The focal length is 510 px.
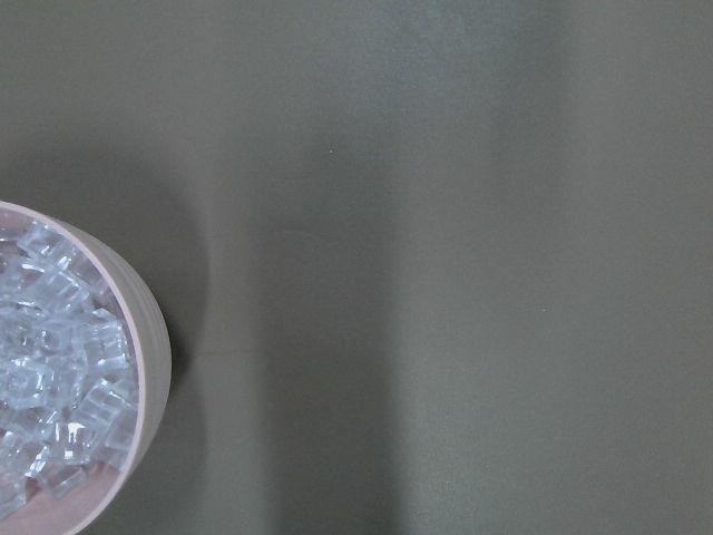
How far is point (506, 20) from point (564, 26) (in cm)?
3.6

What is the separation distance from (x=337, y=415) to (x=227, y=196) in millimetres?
170

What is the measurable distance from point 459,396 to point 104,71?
13.32 inches

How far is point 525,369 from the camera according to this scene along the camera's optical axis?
13.32 inches

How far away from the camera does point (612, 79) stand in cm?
32.4

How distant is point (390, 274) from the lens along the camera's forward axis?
348 millimetres

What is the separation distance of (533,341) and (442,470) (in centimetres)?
10.6

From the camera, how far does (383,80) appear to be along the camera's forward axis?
0.34 m

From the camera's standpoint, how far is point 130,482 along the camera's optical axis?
38.1cm

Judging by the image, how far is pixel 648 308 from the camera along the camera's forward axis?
327 millimetres

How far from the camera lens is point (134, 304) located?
0.28 meters

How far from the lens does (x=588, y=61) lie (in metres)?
0.33

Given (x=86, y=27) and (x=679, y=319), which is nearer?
(x=679, y=319)

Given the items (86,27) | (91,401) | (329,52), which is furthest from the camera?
(86,27)

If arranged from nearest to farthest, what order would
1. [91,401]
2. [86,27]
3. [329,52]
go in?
[91,401]
[329,52]
[86,27]

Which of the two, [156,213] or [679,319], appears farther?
[156,213]

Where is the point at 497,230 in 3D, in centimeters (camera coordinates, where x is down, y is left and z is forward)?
(-2.3, -9.1, 33.7)

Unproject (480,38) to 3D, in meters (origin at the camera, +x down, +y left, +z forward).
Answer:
(-0.148, -0.080, 0.334)

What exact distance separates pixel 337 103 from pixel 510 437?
252 mm

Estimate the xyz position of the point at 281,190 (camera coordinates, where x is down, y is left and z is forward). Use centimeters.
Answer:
(-5.2, 5.3, 35.5)

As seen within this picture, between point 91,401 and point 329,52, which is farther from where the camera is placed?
point 329,52

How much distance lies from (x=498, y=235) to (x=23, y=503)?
35.1 cm

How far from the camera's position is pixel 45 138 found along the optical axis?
0.38 metres
